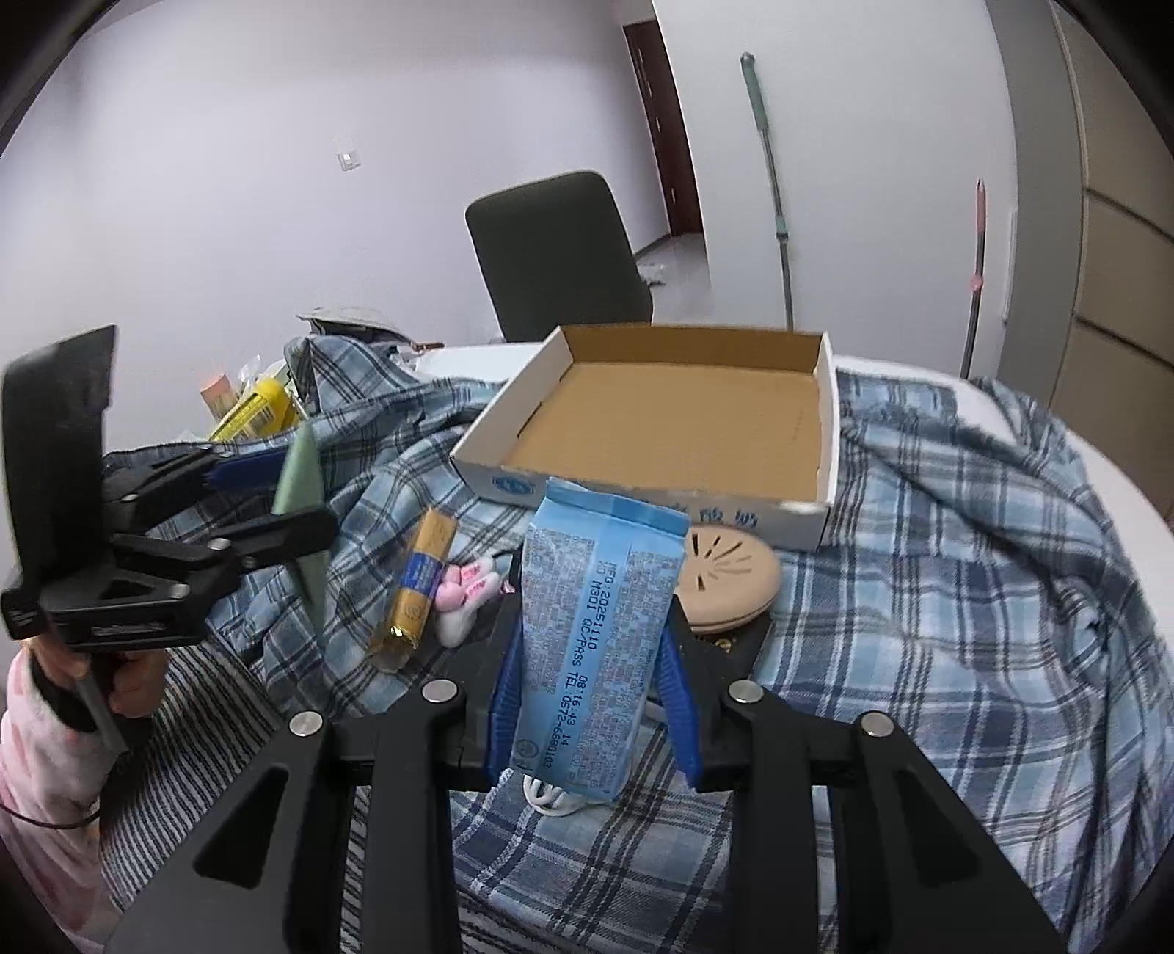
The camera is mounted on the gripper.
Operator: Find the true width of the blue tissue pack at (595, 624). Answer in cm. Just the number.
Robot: 3.2
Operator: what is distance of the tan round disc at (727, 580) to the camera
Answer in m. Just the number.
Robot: 0.190
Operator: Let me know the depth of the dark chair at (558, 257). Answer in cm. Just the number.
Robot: 97.9
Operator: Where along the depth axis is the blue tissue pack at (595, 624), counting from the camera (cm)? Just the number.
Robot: 10.0
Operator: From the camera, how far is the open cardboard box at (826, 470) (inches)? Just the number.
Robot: 9.0
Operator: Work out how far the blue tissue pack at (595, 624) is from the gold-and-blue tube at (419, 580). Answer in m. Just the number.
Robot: 0.147
